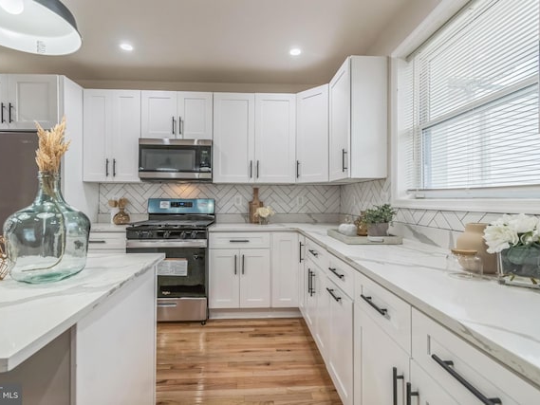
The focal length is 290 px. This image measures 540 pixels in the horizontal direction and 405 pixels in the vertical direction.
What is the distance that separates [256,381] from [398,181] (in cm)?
176

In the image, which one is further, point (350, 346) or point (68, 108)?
point (68, 108)

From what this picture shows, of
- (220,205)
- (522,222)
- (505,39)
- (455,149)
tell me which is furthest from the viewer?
(220,205)

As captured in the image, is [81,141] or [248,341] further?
[81,141]

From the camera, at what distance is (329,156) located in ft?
9.35

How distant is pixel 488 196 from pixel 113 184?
11.5 ft

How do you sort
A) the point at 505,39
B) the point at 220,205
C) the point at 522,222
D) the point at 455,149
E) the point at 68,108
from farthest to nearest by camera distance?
1. the point at 220,205
2. the point at 68,108
3. the point at 455,149
4. the point at 505,39
5. the point at 522,222

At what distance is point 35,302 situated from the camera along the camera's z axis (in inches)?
29.6

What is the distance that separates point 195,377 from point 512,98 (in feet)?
7.86

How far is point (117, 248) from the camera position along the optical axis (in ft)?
9.08

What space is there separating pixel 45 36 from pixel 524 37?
6.81 ft

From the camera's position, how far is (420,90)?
7.02 feet

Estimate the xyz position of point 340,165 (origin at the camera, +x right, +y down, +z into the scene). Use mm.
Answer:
(614, -325, 2573)

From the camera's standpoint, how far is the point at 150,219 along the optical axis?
3.31 m

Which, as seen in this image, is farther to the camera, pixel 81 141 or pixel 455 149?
pixel 81 141

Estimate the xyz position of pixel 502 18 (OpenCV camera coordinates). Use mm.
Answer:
(1116, -886, 1436)

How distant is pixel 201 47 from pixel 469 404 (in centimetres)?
298

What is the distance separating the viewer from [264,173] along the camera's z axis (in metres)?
3.21

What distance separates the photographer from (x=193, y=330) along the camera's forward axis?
2.65 metres

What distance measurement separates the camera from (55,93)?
8.85 feet

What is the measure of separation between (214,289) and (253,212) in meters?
0.98

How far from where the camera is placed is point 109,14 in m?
2.19

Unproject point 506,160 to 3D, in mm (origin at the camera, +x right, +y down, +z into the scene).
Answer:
(1124, -199, 1423)
